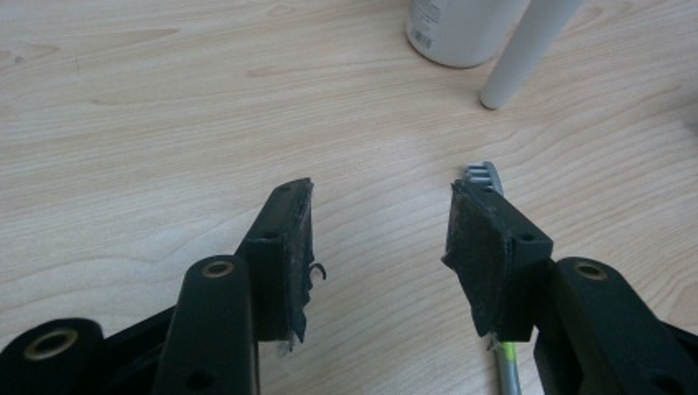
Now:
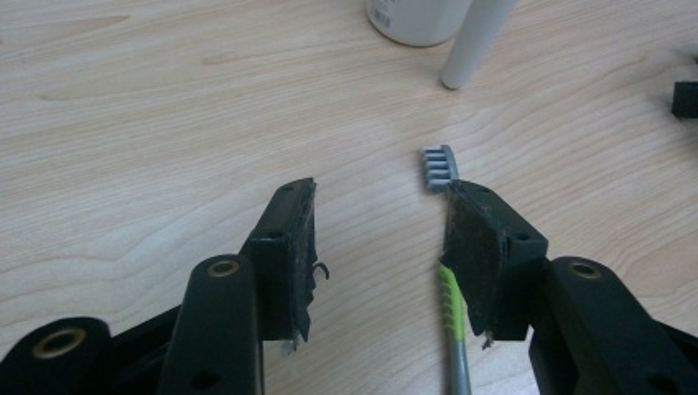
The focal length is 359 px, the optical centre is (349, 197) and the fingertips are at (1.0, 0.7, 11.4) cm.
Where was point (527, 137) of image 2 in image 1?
[567, 158]
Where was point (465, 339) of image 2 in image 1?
[514, 359]
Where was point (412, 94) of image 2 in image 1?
[452, 112]
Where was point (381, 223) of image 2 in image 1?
[424, 236]
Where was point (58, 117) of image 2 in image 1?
[108, 120]
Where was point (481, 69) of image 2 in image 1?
[519, 91]
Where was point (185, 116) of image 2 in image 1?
[230, 124]
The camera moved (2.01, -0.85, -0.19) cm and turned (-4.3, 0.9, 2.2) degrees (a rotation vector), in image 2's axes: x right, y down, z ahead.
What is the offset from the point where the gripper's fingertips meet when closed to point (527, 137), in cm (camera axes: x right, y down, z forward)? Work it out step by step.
In image 1: (567, 158)
Lens distortion: small
With the camera's turn undone = (567, 158) rotated by (4.3, -0.9, -2.2) degrees = (560, 123)
Shift in x = 560 − 527 = 33 px
Pixels from centre = 560 − 349 = 211 px
Depth = (focal length × move right − pixels from centre × move ahead) / shift = (359 × 2.01 − 211 × (-0.19)) / 33 = (721.59 − (-40.09)) / 33 = 761.68 / 33 = 23.1 cm
Right of the camera ≈ 11.6 cm
Down from the camera ≈ -3.9 cm
Offset = (right, down, depth) − fingertips = (11.6, -3.9, 23.1) − (1.0, 0.7, 11.4) = (10.6, -4.6, 11.7) cm
Between the fingers? no
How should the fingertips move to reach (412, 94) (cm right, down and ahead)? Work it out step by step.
In image 1: (452, 112)
Lens distortion: small
With the camera's turn undone = (452, 112) rotated by (4.3, -0.9, -2.2) degrees = (444, 80)
Shift in x = 444 − 412 = 32 px
Pixels from centre = 444 − 349 = 95 px
Depth = (focal length × move right − pixels from centre × move ahead) / shift = (359 × 2.01 − 95 × (-0.19)) / 32 = (721.59 − (-18.05)) / 32 = 739.64 / 32 = 23.1 cm
Right of the camera = (x − centre x) × depth / focal length = (412 − 349) × 23.1 / 359 = 4.1 cm
Down from the camera = (y − centre y) × depth / focal length = (94 − 197) × 23.1 / 359 = -6.6 cm
Offset = (right, down, depth) − fingertips = (4.1, -6.6, 23.1) − (1.0, 0.7, 11.4) = (3.1, -7.3, 11.7) cm
Between the fingers? no
